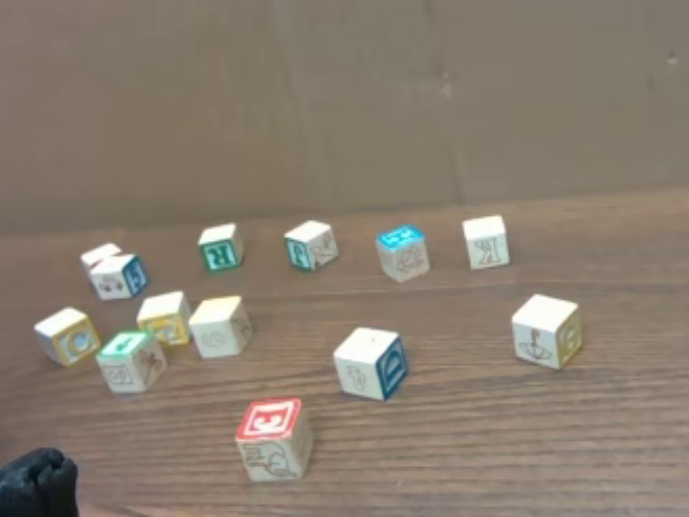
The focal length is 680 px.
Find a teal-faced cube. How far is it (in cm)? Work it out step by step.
Position in the image: (404, 255)
Opposite edges: (397, 229), (409, 278)
Size in the image = √((409 - 397)² + (278 - 229)²) = 50 px
True size ≈ 3.9 cm
Distance = focal length × true size / size in the image = 680 × 3.9 / 50 = 53.0 cm
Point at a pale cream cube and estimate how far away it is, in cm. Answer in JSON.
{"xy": [484, 230], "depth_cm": 51.8}
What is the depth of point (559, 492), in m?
0.32
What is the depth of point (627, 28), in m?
0.55
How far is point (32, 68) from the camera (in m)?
0.72
